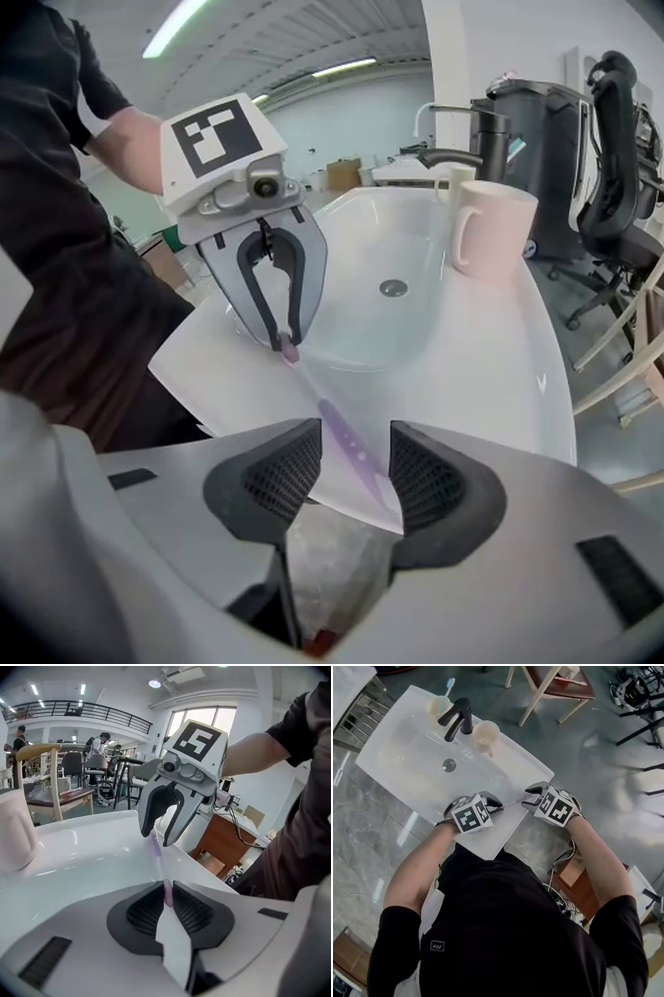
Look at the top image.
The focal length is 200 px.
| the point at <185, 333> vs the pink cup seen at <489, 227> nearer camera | pink cup seen at <489, 227> |
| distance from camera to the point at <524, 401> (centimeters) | 9.5 |
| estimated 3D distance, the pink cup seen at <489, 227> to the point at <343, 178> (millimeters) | 4975 |
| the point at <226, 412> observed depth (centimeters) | 15.2 |
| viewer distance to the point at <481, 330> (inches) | 5.5 |
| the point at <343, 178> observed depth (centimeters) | 375.8 |
